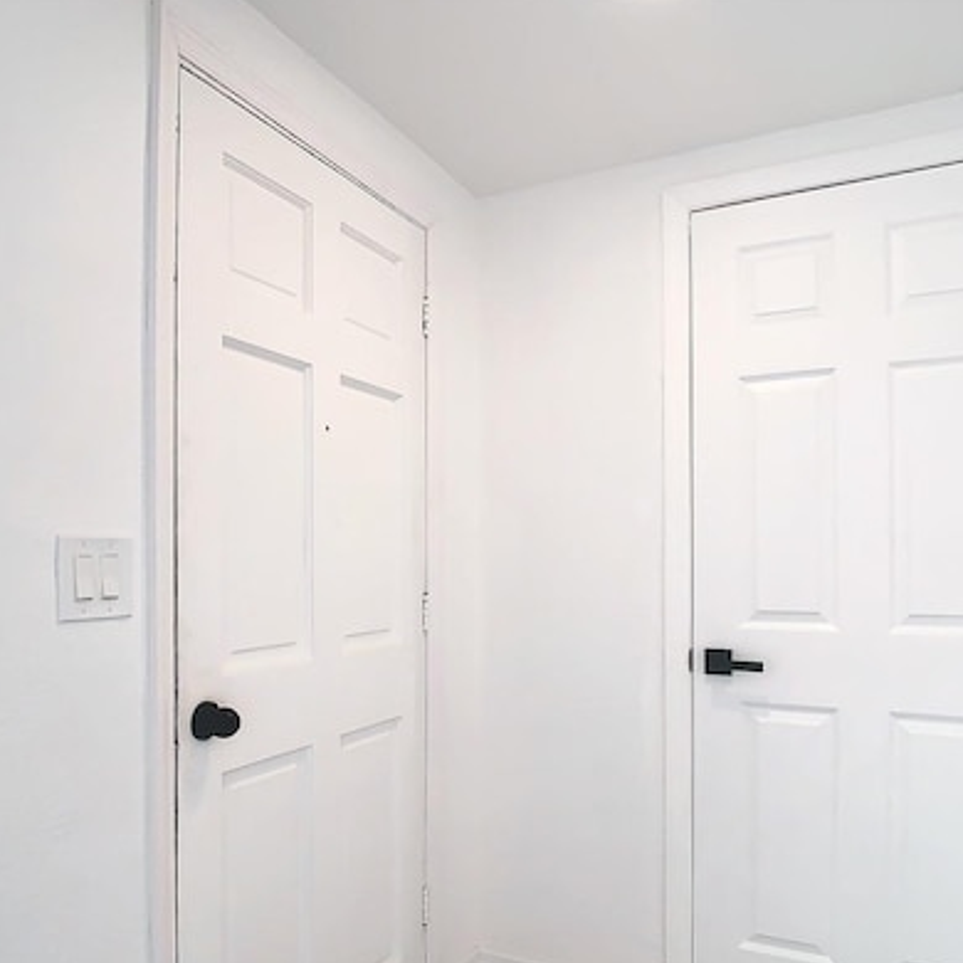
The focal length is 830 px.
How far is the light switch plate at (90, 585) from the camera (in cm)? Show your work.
Endpoints: (95, 537), (95, 621)
True size ≈ 12.9 cm
Apparent size = 621 − 537 = 84 px
Distance from the camera = focal length × true size ÷ apparent size = 830 × 12.9 ÷ 84 = 127.5 cm
